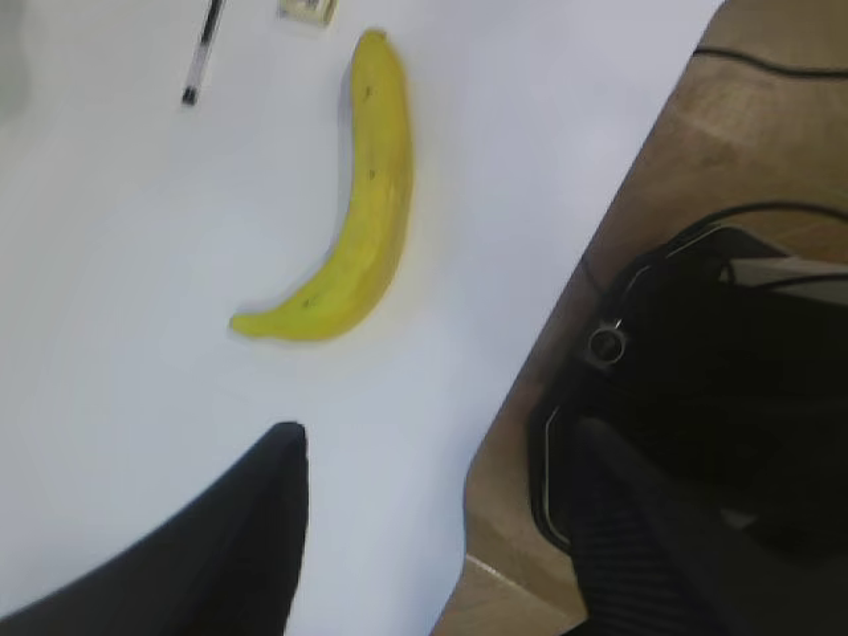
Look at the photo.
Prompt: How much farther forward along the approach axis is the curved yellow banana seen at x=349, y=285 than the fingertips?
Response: Something like 9.5 in.

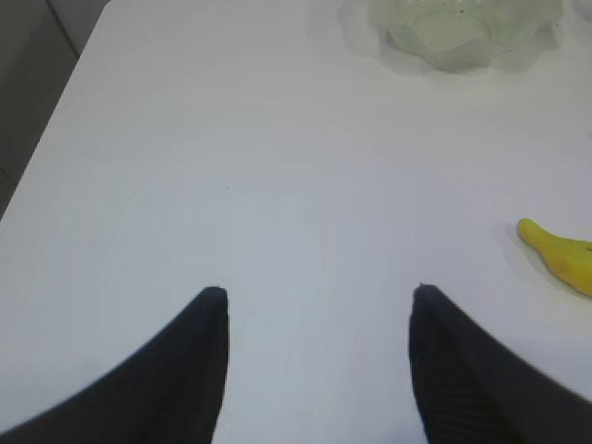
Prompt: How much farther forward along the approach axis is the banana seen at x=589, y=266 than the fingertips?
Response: Something like 8.0 in.

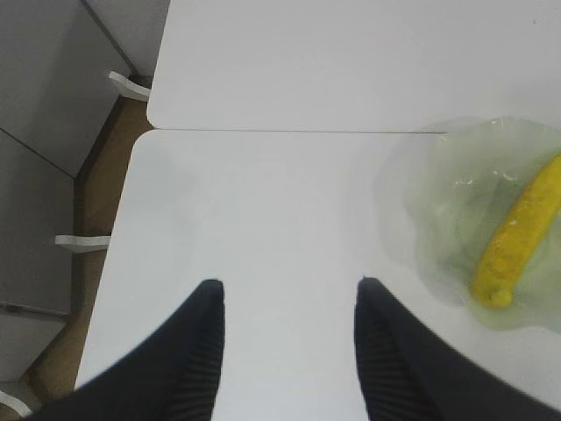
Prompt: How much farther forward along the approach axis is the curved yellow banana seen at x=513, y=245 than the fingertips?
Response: Something like 11.1 in.

